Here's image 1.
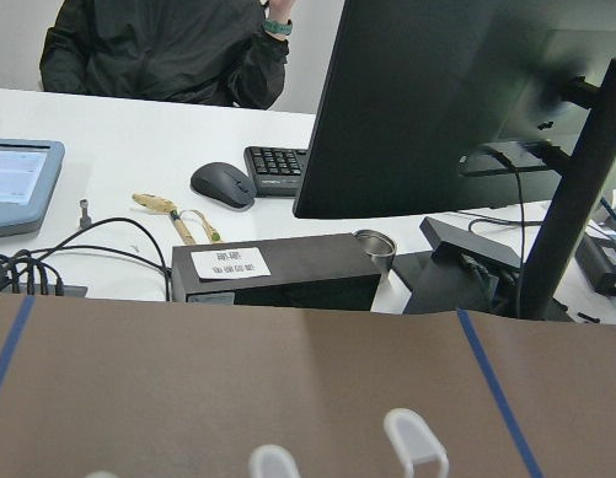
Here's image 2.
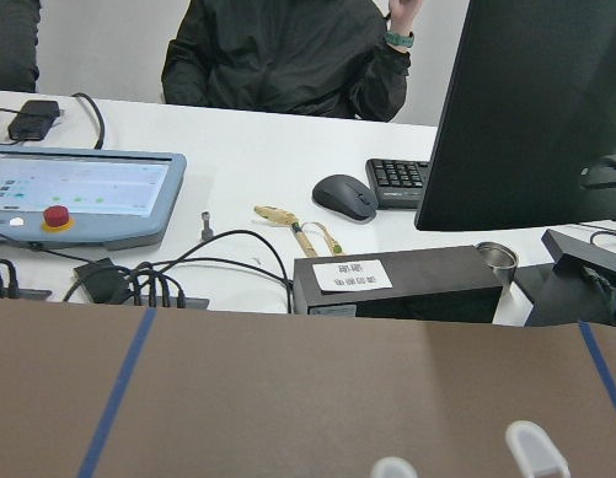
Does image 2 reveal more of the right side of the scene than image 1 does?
No.
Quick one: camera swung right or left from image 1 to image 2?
Left.
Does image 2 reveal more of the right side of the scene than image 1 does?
No.
